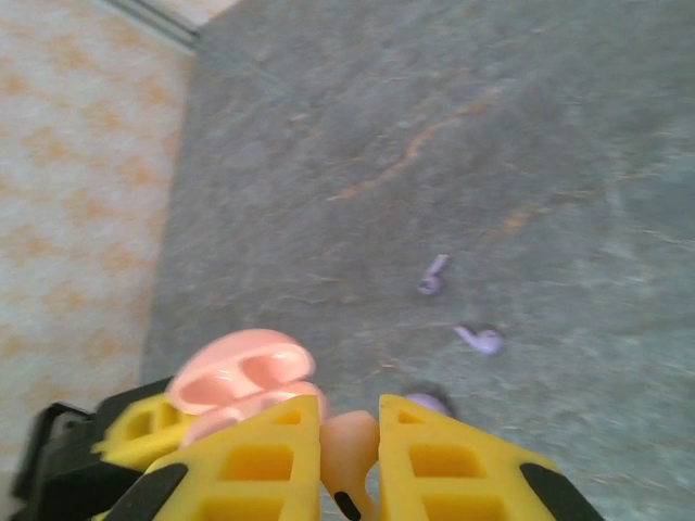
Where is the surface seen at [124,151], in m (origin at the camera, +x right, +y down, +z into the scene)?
(-0.370, -0.172, 0.685)

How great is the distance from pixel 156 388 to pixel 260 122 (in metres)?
0.430

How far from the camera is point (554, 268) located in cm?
27.2

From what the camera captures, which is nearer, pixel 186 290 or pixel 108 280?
pixel 186 290

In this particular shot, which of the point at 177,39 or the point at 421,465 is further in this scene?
the point at 177,39

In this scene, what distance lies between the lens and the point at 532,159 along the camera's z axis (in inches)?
11.51

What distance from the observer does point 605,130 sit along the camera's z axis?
0.265 metres

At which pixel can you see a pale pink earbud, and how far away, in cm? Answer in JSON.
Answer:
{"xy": [350, 443], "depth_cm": 9.0}

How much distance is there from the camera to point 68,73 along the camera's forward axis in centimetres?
62.2

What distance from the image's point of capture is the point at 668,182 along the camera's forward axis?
239 millimetres

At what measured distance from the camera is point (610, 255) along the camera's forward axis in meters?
0.252

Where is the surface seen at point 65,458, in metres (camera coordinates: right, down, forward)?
(-0.098, 0.069, 0.144)

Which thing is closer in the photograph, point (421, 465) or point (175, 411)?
point (421, 465)

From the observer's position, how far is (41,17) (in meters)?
0.595

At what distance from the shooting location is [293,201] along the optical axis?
45.6 centimetres

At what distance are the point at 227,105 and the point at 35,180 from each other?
296mm

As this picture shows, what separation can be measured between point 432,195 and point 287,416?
0.932ft

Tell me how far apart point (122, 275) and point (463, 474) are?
28.92 inches

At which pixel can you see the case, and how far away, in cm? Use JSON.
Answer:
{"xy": [237, 375], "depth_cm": 13.8}
